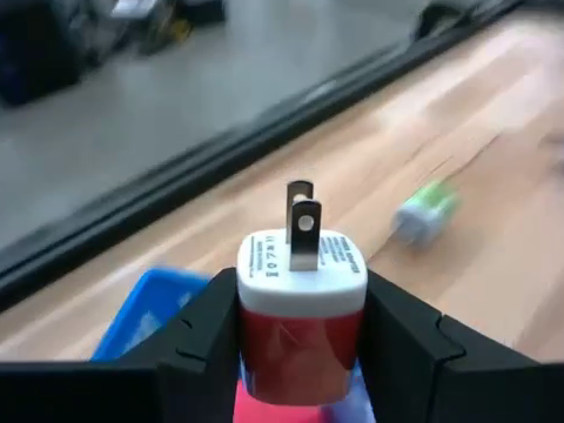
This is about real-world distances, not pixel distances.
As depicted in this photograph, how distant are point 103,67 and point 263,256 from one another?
9.192 feet

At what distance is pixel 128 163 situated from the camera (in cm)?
171.3

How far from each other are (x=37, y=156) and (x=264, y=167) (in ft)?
6.165

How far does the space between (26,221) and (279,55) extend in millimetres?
1755

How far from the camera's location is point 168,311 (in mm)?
186

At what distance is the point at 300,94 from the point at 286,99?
0.093 meters

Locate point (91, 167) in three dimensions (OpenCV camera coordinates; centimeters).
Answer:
(-87.9, -20.3, 170.3)

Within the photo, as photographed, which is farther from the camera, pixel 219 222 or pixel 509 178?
pixel 509 178

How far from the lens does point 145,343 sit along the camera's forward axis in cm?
6.2

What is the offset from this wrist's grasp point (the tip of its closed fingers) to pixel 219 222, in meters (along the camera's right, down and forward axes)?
(-0.052, -0.012, 0.175)

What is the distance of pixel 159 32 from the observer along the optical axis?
2731 millimetres

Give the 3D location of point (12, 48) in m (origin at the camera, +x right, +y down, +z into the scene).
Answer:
(-1.492, -0.901, 2.019)

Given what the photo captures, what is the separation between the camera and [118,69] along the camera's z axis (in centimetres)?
241.1

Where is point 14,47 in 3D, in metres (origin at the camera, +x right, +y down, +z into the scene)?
(-1.483, -0.910, 2.025)

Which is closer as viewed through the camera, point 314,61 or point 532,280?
point 532,280

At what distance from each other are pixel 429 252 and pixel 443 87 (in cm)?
24.4

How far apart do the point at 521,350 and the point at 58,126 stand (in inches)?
89.34

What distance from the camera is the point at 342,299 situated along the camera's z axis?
0.081 meters

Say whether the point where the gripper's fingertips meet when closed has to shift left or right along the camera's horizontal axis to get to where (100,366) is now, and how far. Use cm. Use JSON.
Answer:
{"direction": "left", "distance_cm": 2.2}

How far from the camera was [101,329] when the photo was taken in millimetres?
223

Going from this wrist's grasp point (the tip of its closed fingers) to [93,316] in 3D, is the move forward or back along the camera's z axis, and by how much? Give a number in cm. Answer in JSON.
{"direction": "forward", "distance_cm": 11.9}

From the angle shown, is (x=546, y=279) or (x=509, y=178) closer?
(x=546, y=279)

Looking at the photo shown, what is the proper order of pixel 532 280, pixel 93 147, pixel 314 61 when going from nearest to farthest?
pixel 532 280, pixel 93 147, pixel 314 61

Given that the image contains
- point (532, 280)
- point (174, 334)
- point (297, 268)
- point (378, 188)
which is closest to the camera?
point (174, 334)

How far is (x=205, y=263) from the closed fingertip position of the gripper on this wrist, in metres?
0.159

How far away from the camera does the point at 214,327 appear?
0.069 metres

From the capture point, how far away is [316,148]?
35.2 cm
